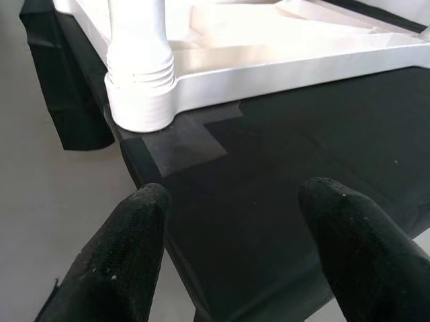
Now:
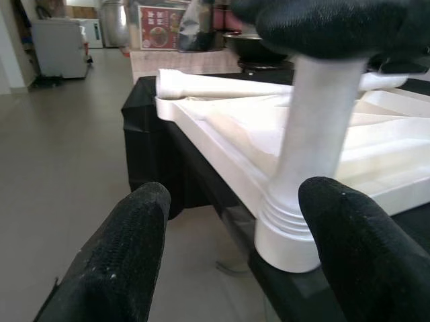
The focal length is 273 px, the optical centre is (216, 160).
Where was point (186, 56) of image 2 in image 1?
out of view
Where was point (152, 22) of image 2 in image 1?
out of view
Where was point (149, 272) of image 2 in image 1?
on the gripper
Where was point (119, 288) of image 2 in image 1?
on the gripper
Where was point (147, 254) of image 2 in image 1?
on the gripper
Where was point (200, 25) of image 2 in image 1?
out of view
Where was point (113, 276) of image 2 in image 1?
on the gripper
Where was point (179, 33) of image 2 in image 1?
out of view
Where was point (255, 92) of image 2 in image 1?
out of view
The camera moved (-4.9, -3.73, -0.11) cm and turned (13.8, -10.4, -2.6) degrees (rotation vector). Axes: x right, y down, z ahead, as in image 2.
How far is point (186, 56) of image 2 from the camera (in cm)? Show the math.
In image 1: out of view, so can't triangulate
Depth ≈ 124.9 cm
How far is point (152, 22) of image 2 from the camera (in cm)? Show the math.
In image 1: out of view, so can't triangulate
Depth ≈ 115.6 cm
